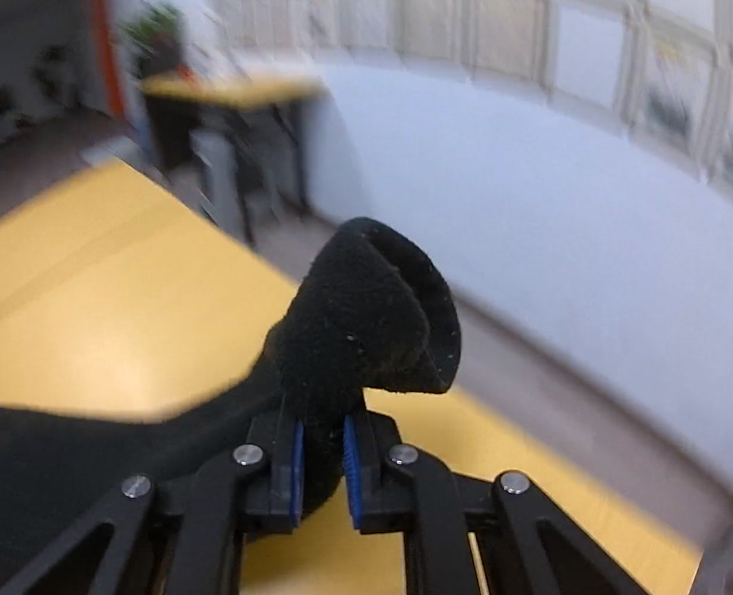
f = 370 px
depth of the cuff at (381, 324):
9 centimetres
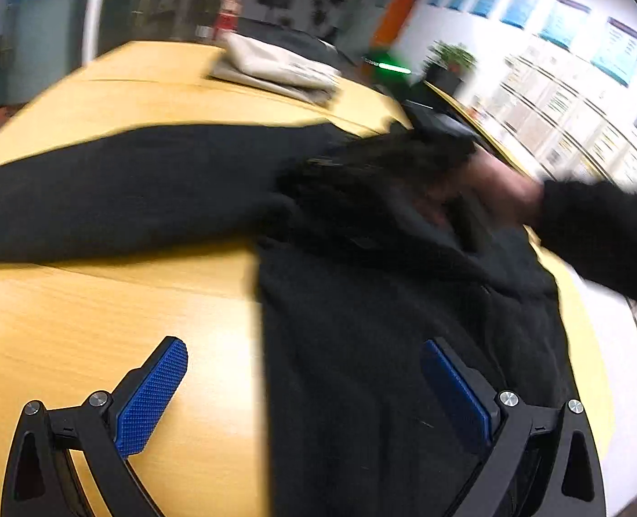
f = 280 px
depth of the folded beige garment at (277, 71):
44 centimetres
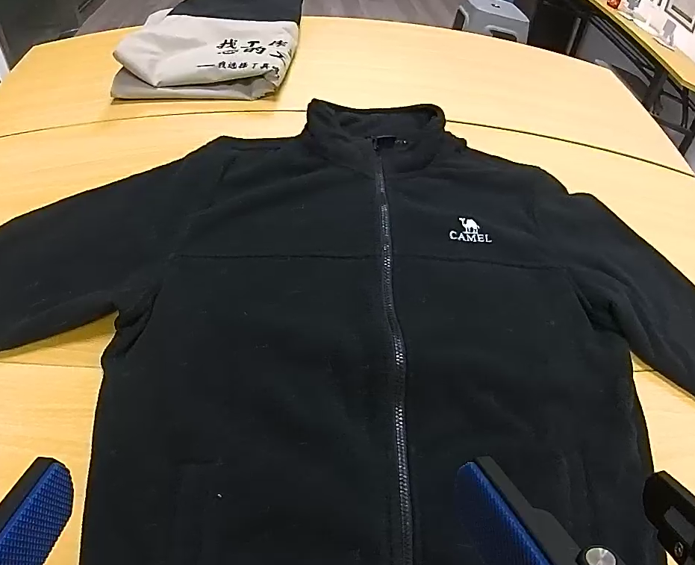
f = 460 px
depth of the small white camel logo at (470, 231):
52 centimetres
